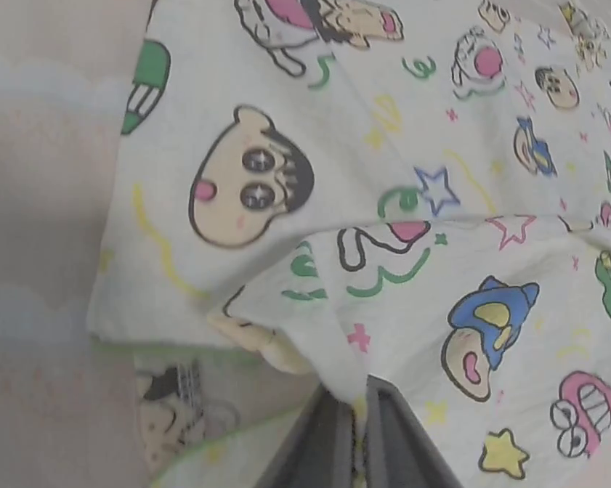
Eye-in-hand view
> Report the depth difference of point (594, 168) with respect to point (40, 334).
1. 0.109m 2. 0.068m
1. 0.109m
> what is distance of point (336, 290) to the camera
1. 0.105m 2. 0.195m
1. 0.105m
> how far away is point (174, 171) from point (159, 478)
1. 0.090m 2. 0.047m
1. 0.090m
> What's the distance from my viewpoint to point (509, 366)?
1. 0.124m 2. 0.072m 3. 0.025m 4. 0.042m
1. 0.124m
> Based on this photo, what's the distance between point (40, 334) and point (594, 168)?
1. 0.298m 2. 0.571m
1. 0.298m
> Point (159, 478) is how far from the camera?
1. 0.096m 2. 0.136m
1. 0.096m
